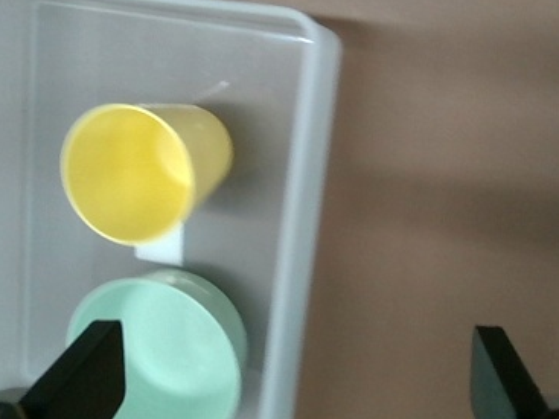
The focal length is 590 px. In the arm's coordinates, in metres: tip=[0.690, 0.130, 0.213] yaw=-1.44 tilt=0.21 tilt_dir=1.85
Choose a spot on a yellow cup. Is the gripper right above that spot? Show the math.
Yellow cup: at (134, 171)
Spot straight below the gripper: (390, 192)
Error right in the picture ≈ -0.154 m
Error up in the picture ≈ 0.018 m
Picture right, in the arm's axes = (cos(yaw), sin(yaw)) = (cos(-1.44), sin(-1.44)) = (0.130, -0.991)
Picture up, in the arm's axes = (-sin(yaw), cos(yaw)) = (0.991, 0.130)
Move = error right × picture right + error up × picture up = -0.154 × (0.130, -0.991) + 0.018 × (0.991, 0.130) = (-0.002, 0.155) m
Target = tip + move = (0.690, 0.130) + (-0.002, 0.155) = (0.688, 0.285) m
Distance to move = √((-0.002)² + 0.155²) = 0.155 m
Lined up (within 0.02 m)? 0.155 ≥ 0.02, so no
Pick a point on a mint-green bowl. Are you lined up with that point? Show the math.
Mint-green bowl: at (157, 364)
Spot straight below the gripper: (390, 192)
Error right in the picture ≈ -0.172 m
Error up in the picture ≈ -0.133 m
Picture right, in the arm's axes = (cos(yaw), sin(yaw)) = (cos(-1.44), sin(-1.44)) = (0.130, -0.991)
Picture up, in the arm's axes = (-sin(yaw), cos(yaw)) = (0.991, 0.130)
Move = error right × picture right + error up × picture up = -0.172 × (0.130, -0.991) + (-0.133) × (0.991, 0.130) = (-0.154, 0.153) m
Target = tip + move = (0.690, 0.130) + (-0.154, 0.153) = (0.536, 0.283) m
Distance to move = √((-0.154)² + 0.153²) = 0.217 m
Lined up (within 0.02 m)? 0.217 ≥ 0.02, so no
